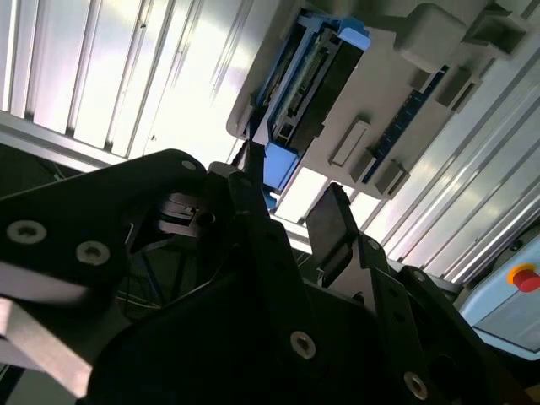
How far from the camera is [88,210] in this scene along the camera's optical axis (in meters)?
0.076

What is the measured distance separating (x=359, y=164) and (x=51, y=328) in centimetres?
34.2

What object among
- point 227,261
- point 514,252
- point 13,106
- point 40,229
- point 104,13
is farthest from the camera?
point 514,252

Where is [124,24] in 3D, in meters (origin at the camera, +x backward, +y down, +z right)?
(-0.300, -0.160, -0.131)

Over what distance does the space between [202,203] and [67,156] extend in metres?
0.323

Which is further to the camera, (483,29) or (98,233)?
(483,29)

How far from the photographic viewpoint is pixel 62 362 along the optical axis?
0.200 feet

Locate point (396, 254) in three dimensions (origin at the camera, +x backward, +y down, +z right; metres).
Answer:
(-0.460, 0.075, 0.177)

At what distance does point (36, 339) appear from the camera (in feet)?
0.205

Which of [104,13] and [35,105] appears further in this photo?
[35,105]

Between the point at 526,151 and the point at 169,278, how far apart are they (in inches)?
52.88

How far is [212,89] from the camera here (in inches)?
13.17

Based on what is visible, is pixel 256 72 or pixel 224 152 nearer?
pixel 256 72

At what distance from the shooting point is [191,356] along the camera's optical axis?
63 mm

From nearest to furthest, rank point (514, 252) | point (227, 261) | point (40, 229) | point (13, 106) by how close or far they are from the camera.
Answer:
1. point (40, 229)
2. point (227, 261)
3. point (13, 106)
4. point (514, 252)

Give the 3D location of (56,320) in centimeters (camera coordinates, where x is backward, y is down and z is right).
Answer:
(-6.2, 2.3, -4.0)

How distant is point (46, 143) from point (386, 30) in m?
0.345

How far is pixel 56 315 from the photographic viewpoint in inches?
2.49

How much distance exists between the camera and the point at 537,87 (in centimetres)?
34.8

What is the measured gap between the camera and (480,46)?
0.294m

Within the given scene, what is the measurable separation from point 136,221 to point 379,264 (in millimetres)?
79

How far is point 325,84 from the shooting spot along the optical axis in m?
0.184

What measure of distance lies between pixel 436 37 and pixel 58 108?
0.342 metres
